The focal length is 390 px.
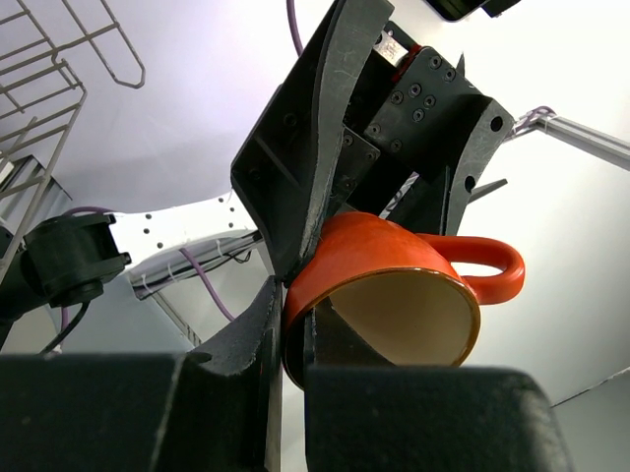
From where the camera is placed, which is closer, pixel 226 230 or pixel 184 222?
pixel 184 222

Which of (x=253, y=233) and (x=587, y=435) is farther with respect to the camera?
(x=587, y=435)

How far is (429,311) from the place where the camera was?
0.441 ft

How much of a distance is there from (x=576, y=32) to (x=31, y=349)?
112.5 cm

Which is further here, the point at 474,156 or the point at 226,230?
the point at 226,230

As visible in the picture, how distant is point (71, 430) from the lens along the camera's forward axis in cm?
3.0

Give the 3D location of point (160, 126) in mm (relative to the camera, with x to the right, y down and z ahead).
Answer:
(-255, -187, 640)

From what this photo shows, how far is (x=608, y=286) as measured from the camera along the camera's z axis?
1477mm

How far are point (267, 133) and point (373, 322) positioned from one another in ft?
0.311

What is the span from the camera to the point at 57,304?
391 millimetres

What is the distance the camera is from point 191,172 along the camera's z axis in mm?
702

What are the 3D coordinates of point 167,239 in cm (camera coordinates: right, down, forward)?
(-16.9, 0.1, 44.7)

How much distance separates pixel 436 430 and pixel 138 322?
780mm

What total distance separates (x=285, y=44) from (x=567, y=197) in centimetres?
93.9

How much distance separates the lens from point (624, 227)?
127.8 centimetres

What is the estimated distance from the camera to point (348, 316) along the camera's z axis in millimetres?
138

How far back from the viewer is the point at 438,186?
0.179m

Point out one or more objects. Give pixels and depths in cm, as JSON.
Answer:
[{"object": "cup", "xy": [394, 286], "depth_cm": 13.4}]
